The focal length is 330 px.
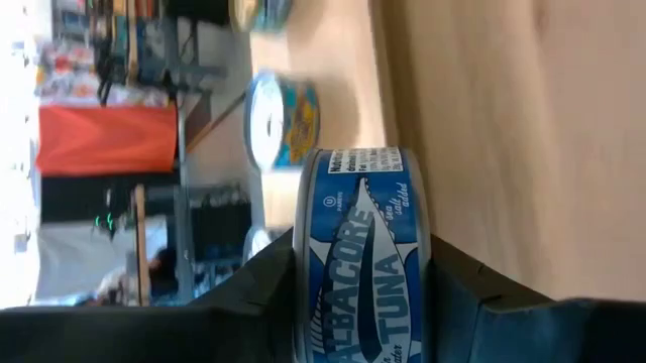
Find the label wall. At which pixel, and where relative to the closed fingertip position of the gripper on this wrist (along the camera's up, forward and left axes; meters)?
(359, 301), offset (-0.008, -0.034, 0.002)

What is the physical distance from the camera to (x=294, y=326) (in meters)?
0.08

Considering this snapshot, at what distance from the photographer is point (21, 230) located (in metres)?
3.58

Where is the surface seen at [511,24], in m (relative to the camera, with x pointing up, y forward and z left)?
(0.090, 0.183, -0.105)

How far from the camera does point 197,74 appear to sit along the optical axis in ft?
10.83

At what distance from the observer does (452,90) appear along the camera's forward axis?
0.21 m

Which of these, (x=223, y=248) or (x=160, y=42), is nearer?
(x=223, y=248)

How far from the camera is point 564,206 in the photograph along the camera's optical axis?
0.16 m

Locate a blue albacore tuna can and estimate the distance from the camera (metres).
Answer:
(359,251), 0.077 metres

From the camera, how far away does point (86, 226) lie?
3274 millimetres

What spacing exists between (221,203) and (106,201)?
4.801 feet

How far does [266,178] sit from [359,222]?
289 millimetres

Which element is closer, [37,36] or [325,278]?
[325,278]

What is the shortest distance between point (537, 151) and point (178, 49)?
3.72 meters

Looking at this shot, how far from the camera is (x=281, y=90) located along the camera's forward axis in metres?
0.25

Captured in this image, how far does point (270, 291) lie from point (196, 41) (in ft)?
13.03

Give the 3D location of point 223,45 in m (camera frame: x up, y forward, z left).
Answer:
(1.393, 3.266, 1.017)

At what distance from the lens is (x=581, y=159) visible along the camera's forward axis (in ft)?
0.52

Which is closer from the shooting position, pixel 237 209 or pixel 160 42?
pixel 237 209
